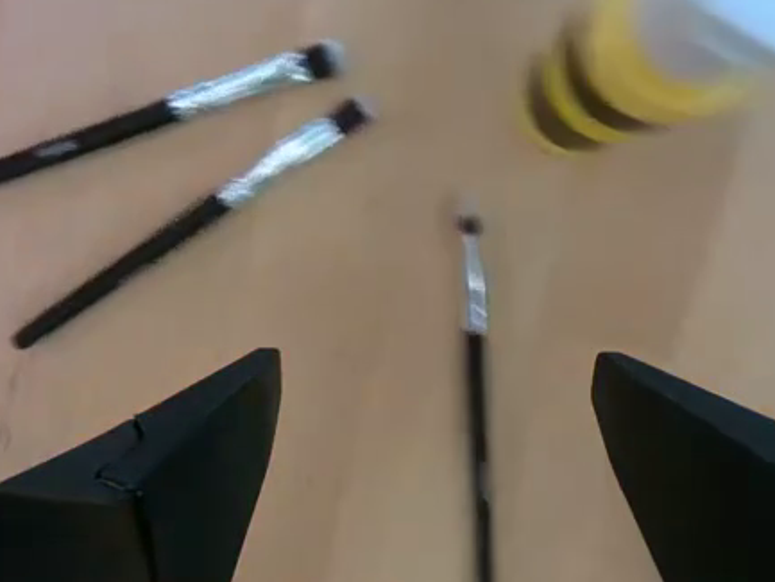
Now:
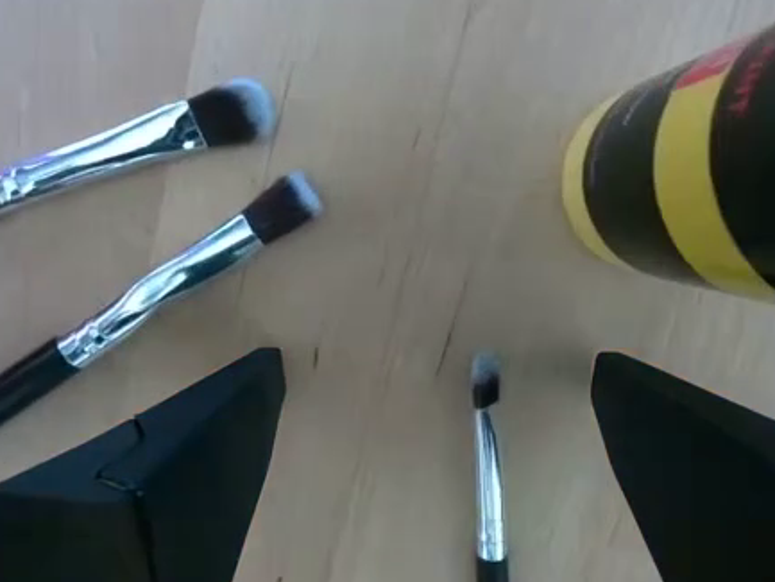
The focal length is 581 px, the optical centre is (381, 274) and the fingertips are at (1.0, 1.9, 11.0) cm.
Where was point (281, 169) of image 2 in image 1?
[349, 94]
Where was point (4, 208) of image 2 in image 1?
[187, 113]
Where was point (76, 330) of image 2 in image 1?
[227, 184]
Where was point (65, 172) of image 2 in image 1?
[225, 92]
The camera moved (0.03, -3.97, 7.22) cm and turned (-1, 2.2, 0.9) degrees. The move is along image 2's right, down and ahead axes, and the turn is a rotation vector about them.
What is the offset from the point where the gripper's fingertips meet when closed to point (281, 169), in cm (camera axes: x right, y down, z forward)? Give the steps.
In image 1: (349, 94)
Lens distortion: small
Corrected for the turn = (349, 94) rotated by (1, -2.2, -0.9) degrees = (323, 83)
Parallax in y = 83 - 169 = -86 px
Pixels from centre = 83 - 274 = -191 px
Depth = (focal length * move down - pixels from centre * move ahead) / parallax = (581 * (-3.97) - (-191) * 7.22) / (-86) = (-2306.57 - (-1379.02)) / (-86) = -927.55 / (-86) = 10.8 cm
Right of the camera = (x - centre x) * depth / focal length = (281 - 381) * 10.8 / 581 = -1.9 cm
Down from the camera = (y - centre y) * depth / focal length = (169 - 274) * 10.8 / 581 = -2.0 cm
From the fingertips = (right, down, depth) - fingertips = (-1.9, -2.0, 10.8) - (1.0, 1.9, 11.0) = (-2.9, -3.9, -0.2) cm
Between the fingers? no
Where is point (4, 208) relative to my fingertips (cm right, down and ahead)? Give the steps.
In image 1: (187, 113)
Lens distortion: small
Corrected for the turn = (187, 113) rotated by (1, -2.2, -0.9) degrees = (158, 103)
Parallax in x = 158 - 4 = 154 px
Pixels from centre = 158 - 381 = -223 px
Depth = (focal length * move right - pixels from centre * move ahead) / parallax = (581 * 0.03 - (-223) * 7.22) / 154 = (17.43 - (-1610.06)) / 154 = 1627.49 / 154 = 10.6 cm
Right of the camera = (x - centre x) * depth / focal length = (4 - 381) * 10.6 / 581 = -6.9 cm
Down from the camera = (y - centre y) * depth / focal length = (208 - 274) * 10.6 / 581 = -1.2 cm
From the fingertips = (right, down, depth) - fingertips = (-6.9, -1.2, 10.6) - (1.0, 1.9, 11.0) = (-7.9, -3.1, -0.4) cm
Between the fingers? no
